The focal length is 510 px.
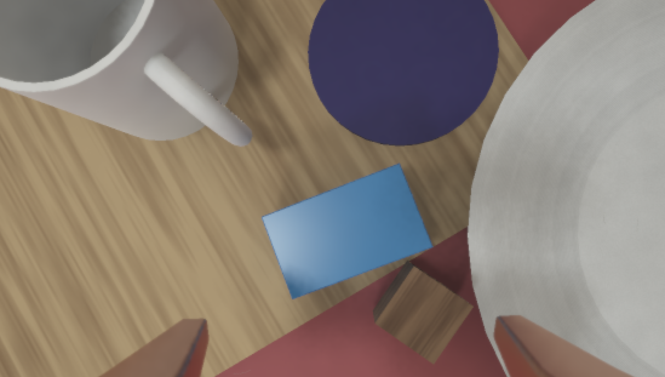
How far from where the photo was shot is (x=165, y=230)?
272mm

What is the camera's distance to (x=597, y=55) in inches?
9.96

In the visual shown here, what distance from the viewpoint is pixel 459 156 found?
0.268 m

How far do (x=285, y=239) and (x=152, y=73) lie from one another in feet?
0.300

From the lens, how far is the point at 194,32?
0.204 m

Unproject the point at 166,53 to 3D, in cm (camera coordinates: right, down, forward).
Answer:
(-6.2, -5.0, 18.9)

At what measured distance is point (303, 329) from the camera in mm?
269

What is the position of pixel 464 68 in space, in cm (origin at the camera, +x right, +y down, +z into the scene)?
(6.7, -6.1, 26.6)

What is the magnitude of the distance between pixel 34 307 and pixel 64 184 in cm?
7.0

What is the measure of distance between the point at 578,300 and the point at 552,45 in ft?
0.402

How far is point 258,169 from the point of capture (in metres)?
0.272

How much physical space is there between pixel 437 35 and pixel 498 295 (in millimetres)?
133

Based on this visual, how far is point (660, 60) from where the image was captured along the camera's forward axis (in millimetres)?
257

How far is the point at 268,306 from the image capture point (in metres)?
0.268
